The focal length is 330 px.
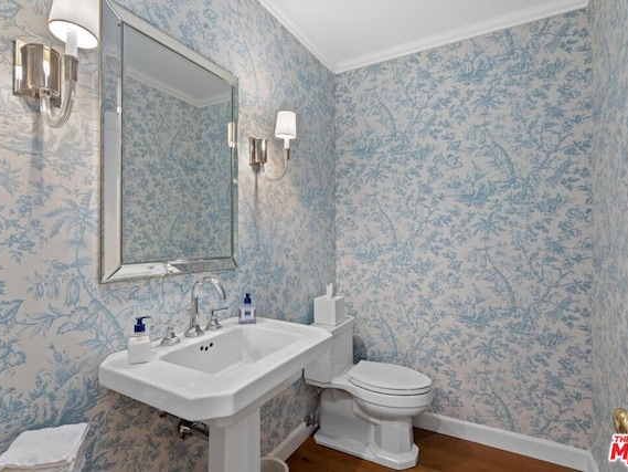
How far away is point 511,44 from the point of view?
2034 millimetres

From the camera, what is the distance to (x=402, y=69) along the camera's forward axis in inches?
92.0

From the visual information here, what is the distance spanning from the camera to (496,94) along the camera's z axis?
207 cm

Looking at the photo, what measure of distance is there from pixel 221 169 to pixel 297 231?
697 mm

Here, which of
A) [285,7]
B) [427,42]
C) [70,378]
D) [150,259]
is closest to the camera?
[70,378]

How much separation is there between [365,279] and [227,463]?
1.62 meters

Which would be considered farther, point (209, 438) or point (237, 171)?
point (237, 171)

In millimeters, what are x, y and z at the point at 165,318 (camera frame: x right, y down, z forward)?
(-558, 310, 1239)

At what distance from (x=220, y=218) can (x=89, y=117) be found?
0.63 m

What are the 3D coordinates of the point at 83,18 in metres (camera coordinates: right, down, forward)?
(-0.63, -0.60, 0.90)

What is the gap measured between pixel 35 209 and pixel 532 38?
2.56 metres

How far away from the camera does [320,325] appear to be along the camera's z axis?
6.88 ft

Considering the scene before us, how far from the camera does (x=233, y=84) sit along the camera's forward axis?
157 centimetres

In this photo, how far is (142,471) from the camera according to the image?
3.77ft

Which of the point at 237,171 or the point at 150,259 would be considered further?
the point at 237,171

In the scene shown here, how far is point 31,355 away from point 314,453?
5.30 feet

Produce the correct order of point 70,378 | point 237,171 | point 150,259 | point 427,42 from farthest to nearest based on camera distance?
point 427,42
point 237,171
point 150,259
point 70,378

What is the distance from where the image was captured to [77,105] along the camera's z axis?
100 centimetres

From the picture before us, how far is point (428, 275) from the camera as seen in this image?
2234mm

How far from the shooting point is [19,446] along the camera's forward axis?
775 millimetres

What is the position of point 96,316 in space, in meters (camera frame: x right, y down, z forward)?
(-0.68, 0.25, 1.03)

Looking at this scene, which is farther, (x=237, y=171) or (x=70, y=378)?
(x=237, y=171)

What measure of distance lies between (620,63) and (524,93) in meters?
0.70
